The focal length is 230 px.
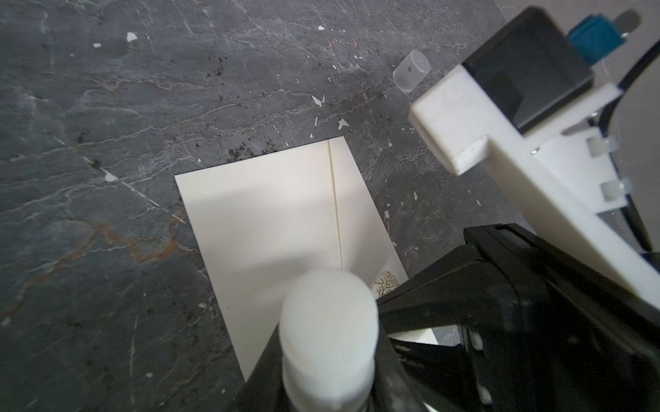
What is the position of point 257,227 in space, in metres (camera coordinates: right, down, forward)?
(-0.039, 0.016, 0.125)

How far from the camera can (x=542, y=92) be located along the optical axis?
7.0 cm

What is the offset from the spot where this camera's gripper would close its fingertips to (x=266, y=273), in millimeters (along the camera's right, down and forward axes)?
(-32, -13, 25)

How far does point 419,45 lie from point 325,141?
201mm

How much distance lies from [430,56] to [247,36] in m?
0.217

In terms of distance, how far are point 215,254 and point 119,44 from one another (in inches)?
4.64

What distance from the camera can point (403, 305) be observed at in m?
0.102

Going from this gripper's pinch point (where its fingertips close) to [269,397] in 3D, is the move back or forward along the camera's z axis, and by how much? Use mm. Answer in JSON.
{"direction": "back", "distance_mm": 31}

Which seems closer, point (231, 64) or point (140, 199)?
point (140, 199)

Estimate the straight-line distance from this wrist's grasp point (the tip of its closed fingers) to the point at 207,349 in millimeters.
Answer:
54

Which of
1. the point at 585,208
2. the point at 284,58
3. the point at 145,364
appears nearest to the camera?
the point at 585,208

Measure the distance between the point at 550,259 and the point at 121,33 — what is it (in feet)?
0.754

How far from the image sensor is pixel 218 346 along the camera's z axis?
0.102m

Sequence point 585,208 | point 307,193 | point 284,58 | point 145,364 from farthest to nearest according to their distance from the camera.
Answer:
point 284,58, point 307,193, point 145,364, point 585,208

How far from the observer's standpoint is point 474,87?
76 millimetres

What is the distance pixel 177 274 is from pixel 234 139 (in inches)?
2.86

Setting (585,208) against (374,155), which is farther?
(374,155)

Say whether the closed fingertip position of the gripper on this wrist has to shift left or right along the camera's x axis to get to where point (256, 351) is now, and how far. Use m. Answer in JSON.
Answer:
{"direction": "left", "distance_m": 0.033}

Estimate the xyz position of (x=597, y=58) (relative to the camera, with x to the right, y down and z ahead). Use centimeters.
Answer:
(8.6, -4.1, 7.3)

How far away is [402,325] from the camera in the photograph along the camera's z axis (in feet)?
0.334

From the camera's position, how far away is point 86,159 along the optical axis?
0.102 m

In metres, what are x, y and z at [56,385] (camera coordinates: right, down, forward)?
(-0.094, 0.062, 0.080)

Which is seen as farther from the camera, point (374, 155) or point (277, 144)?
point (374, 155)

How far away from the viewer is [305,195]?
143mm

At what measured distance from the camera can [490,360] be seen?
88 millimetres

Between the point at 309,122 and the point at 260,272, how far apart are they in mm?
99

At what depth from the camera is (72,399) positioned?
8.0 centimetres
